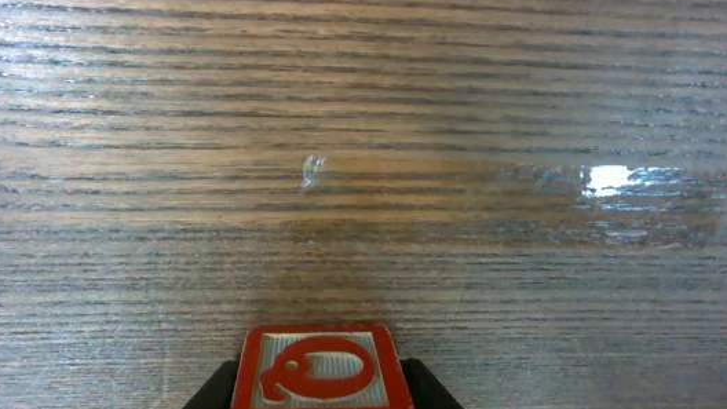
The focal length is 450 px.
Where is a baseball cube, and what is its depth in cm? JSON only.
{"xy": [321, 400], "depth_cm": 7.2}
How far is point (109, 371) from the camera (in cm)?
9.7
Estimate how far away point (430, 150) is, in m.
0.09
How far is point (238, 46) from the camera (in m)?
0.08
